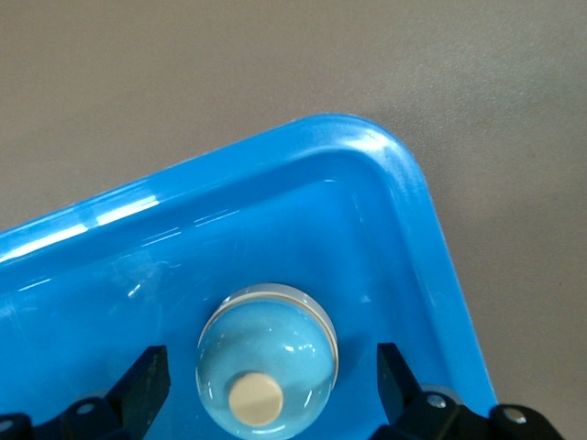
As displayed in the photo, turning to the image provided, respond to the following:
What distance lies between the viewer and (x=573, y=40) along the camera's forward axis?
0.155 m

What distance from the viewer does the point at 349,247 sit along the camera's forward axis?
16.4cm

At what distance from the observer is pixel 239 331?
0.138 metres

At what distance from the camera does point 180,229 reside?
165 mm

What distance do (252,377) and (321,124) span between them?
0.312ft

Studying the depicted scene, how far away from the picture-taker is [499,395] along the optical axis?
0.170 m

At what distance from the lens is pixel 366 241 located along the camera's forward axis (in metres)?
0.163

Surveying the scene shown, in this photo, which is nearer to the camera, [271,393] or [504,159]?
[271,393]

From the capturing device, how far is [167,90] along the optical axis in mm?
165

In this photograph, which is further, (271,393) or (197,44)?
(197,44)

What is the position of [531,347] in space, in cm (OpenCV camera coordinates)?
(11.2, 6.0, 16.7)

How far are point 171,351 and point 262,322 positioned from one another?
6.3 cm

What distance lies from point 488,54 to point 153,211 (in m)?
0.159

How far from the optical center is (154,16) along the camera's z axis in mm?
163

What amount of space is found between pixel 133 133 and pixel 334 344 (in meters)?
0.135

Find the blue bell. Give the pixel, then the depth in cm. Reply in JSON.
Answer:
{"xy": [269, 357], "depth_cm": 13.4}

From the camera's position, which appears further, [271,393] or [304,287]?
[304,287]

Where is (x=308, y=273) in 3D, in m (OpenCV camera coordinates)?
(0.006, 0.024, 0.166)
